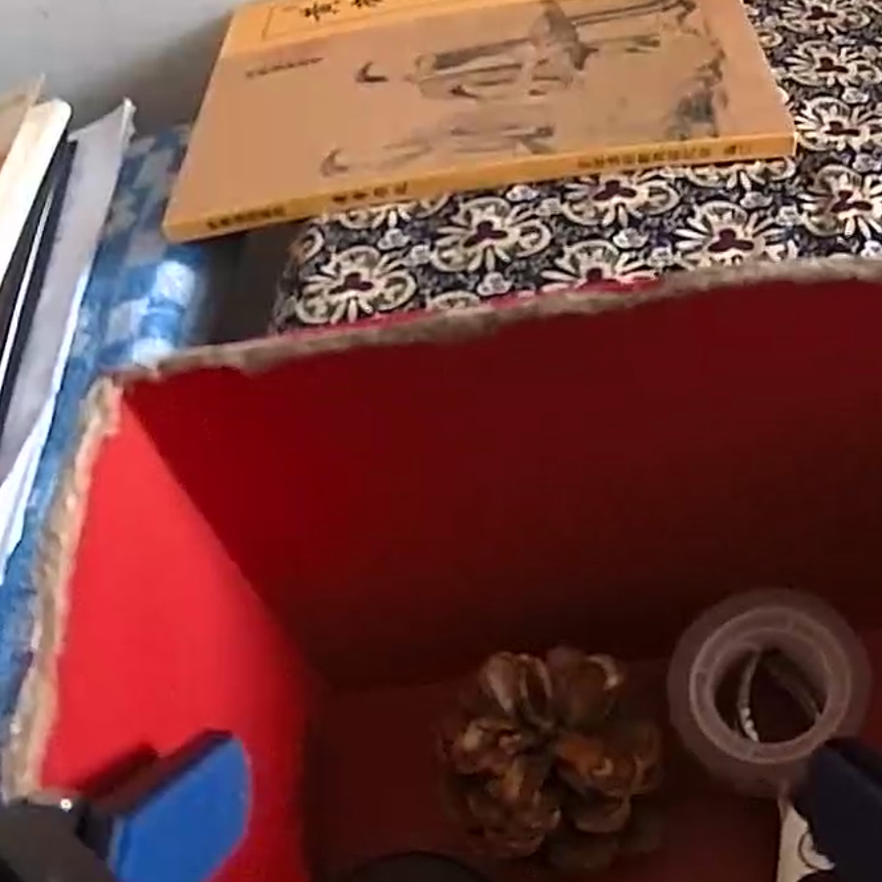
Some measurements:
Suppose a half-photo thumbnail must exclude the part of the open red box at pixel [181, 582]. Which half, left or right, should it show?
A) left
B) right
B

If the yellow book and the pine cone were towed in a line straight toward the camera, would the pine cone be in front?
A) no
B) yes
B

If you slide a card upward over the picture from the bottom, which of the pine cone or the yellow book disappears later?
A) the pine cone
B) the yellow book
B

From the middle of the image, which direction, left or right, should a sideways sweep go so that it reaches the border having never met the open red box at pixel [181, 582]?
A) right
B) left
A

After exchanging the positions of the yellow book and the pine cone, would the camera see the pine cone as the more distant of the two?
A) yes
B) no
A

